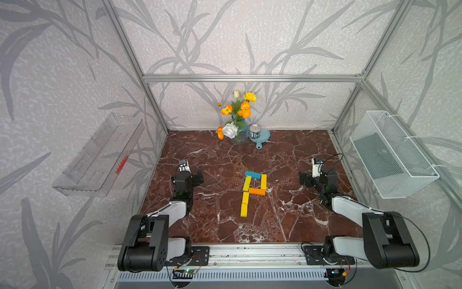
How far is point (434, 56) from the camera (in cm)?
63.1
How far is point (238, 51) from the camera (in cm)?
87.8
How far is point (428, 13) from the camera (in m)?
0.652
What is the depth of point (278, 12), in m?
0.756
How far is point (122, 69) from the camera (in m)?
0.832
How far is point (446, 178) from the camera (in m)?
0.573
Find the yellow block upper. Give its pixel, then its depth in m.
(247, 184), 0.959 m
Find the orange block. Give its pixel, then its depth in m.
(252, 190), 0.938 m
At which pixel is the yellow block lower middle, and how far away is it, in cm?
(246, 194), 92.1 cm
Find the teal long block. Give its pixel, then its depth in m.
(255, 175), 0.993 m
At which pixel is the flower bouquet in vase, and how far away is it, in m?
(236, 129), 0.849 m
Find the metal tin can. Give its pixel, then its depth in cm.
(255, 129), 116.2 cm
